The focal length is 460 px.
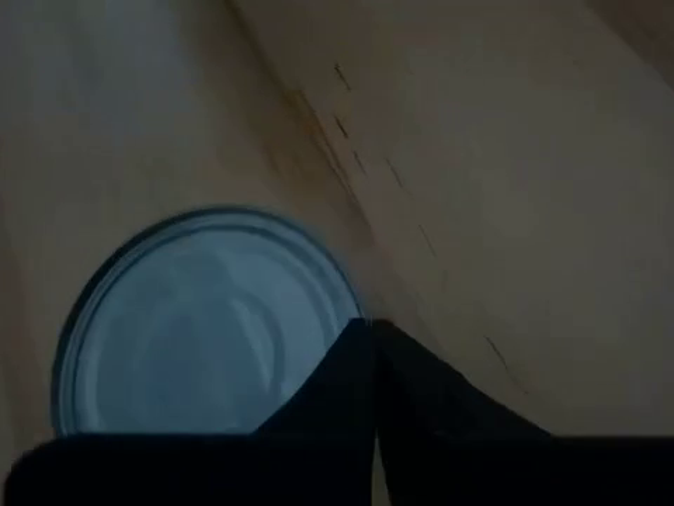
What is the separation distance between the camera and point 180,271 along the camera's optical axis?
0.150 meters

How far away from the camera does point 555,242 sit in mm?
142

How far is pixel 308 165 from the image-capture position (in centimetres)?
16.6

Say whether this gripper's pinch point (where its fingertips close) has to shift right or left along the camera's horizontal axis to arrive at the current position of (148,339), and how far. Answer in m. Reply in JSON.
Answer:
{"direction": "left", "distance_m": 0.069}

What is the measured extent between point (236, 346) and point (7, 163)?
0.136m

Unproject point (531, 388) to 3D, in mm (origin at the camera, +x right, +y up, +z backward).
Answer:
(55, -39, -130)

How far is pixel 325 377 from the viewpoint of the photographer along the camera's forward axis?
7.2 centimetres

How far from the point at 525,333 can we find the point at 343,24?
0.137m

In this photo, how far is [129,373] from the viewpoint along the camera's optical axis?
0.463ft

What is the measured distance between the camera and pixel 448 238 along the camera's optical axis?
0.486ft

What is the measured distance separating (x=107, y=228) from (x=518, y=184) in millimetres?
149

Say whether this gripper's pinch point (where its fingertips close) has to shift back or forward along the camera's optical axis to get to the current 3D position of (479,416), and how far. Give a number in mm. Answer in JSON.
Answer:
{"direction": "back", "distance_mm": 49}

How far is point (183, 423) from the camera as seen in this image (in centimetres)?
13.7

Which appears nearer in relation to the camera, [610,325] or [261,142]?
[610,325]

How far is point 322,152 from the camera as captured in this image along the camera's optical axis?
166 mm

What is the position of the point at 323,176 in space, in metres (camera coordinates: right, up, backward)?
(-0.005, 0.027, -0.163)

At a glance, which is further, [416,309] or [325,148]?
[325,148]

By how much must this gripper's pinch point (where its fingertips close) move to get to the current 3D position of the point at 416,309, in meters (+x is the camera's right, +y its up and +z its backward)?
(0.016, 0.002, -0.033)

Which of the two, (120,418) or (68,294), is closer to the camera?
(120,418)

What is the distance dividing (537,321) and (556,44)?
4.02 inches

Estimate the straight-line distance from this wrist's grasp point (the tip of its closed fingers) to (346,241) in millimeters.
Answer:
50

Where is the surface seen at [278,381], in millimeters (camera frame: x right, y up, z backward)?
(-18, -40, -140)

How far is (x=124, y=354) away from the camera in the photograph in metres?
0.143

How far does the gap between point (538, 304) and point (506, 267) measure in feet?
0.047

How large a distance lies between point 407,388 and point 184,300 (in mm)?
99
